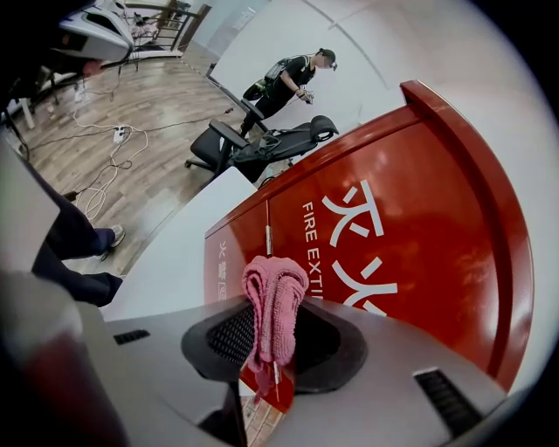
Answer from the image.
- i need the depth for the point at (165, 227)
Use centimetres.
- 32.2 cm from the camera.
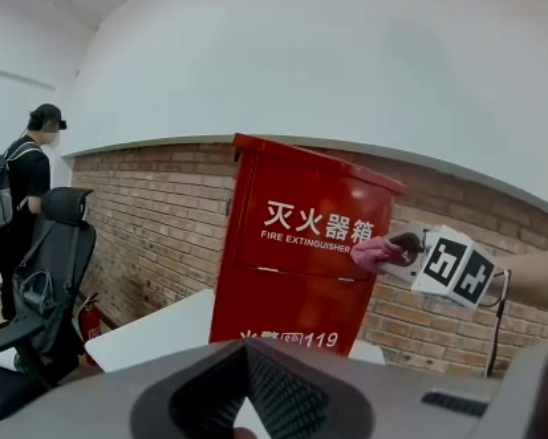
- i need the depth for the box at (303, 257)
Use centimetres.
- 36.4 cm from the camera.
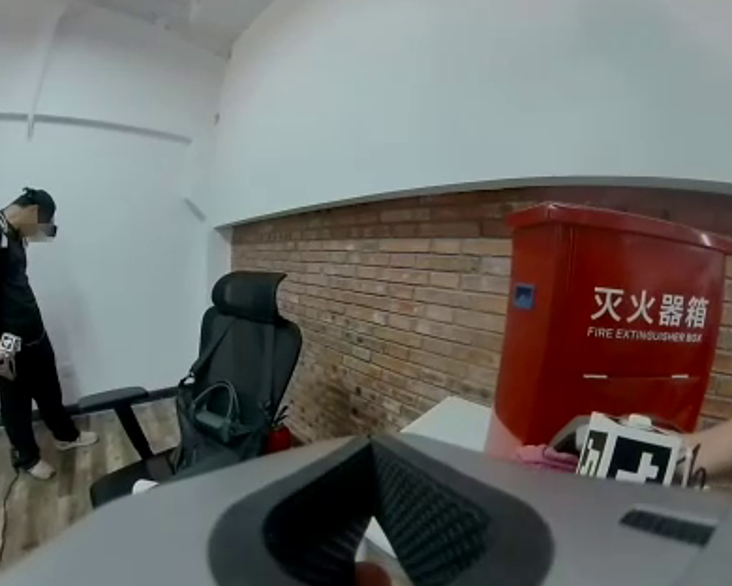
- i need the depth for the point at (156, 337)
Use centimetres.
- 196.5 cm from the camera.
